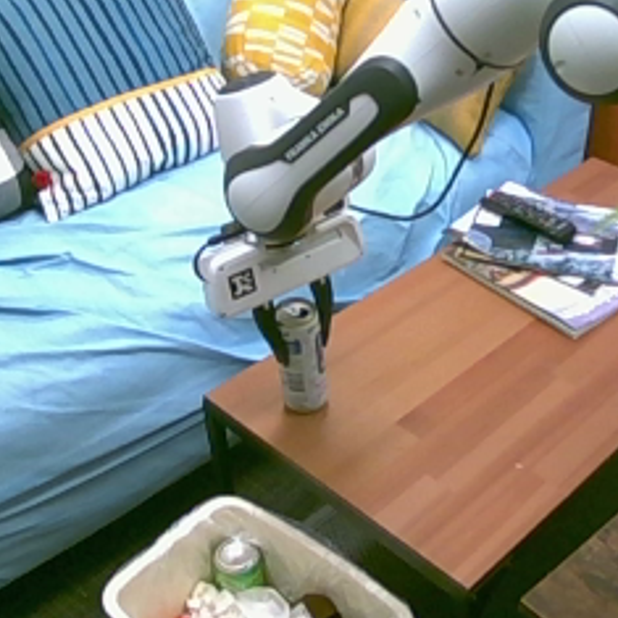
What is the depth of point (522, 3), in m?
0.847
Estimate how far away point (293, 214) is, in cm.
100.2
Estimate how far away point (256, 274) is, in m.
1.182
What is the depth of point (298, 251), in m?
1.206
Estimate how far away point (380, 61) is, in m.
0.905
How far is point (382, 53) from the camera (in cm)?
90.9
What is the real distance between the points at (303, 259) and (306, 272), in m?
0.017
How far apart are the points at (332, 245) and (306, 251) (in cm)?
3.5
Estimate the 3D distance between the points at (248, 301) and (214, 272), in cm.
5.9
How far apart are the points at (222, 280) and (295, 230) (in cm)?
17.6
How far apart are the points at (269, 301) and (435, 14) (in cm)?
45.2
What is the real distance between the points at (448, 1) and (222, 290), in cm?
44.8
